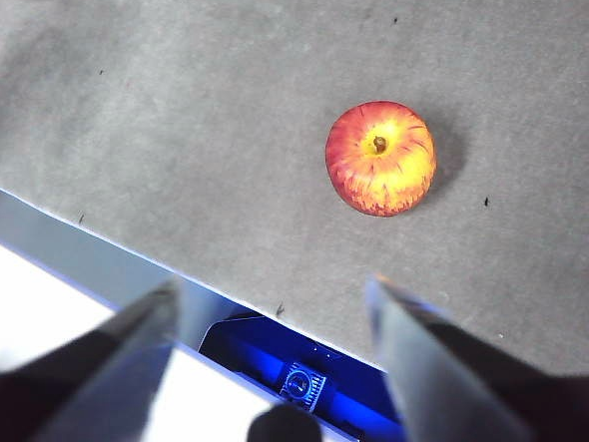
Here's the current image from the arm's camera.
<question>What's the distance from the claw tips to the apple @ (379, 148)?</question>
<answer>Approx. 17.1 cm.</answer>
